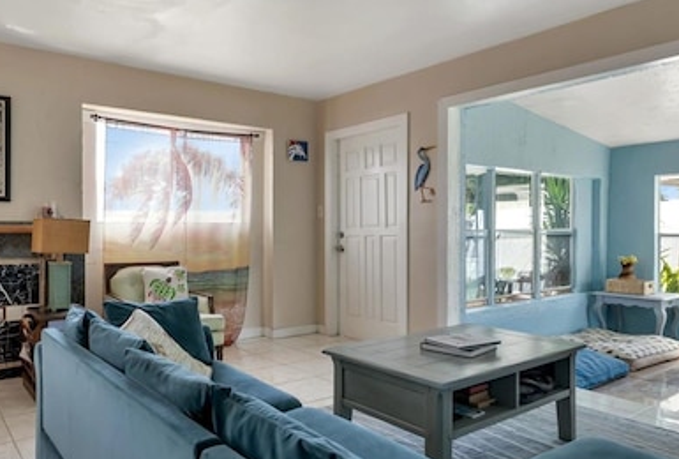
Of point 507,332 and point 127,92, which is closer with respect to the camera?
point 507,332

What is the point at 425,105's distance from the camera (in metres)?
4.51

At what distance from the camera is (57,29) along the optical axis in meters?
3.18

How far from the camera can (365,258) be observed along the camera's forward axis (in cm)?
513

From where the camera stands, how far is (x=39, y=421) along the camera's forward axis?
1.97 metres

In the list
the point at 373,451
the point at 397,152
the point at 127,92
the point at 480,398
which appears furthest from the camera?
the point at 397,152

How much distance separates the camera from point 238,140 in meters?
4.85

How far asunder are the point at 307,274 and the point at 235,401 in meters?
4.32

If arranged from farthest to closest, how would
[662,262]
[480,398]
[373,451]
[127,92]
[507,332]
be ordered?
[662,262], [127,92], [507,332], [480,398], [373,451]

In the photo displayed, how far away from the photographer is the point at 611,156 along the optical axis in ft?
21.5

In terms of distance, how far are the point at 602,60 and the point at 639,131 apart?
9.35 ft

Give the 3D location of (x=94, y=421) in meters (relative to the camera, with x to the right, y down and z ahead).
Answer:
(-0.76, 0.60, 1.44)

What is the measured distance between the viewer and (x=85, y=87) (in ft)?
12.4

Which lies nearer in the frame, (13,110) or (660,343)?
(13,110)

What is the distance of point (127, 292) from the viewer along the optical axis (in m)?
3.81

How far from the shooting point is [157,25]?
10.6 ft

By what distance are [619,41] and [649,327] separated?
373cm

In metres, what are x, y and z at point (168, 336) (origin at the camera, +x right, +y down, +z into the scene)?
(-0.81, 0.50, 2.24)

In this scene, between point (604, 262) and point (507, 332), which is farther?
point (604, 262)

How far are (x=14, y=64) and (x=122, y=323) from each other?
2.46 metres

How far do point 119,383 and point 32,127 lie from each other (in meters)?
3.03

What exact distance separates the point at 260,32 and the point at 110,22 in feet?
3.32

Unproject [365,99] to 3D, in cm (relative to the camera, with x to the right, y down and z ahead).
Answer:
(22, -127, 501)
